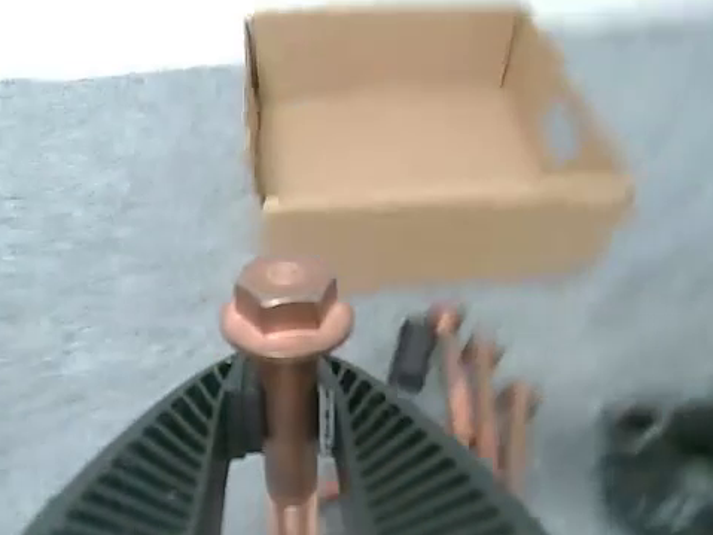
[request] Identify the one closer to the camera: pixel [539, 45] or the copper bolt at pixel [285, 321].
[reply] Closer: the copper bolt at pixel [285, 321]
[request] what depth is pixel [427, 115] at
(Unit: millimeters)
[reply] Roughly 479 mm from the viewpoint.
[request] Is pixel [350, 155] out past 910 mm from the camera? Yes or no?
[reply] No.
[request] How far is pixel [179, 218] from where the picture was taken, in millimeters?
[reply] Estimated at 401 mm.
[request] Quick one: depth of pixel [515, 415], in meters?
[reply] Looks like 0.318 m.
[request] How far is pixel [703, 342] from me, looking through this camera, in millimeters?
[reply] I'd estimate 369 mm.
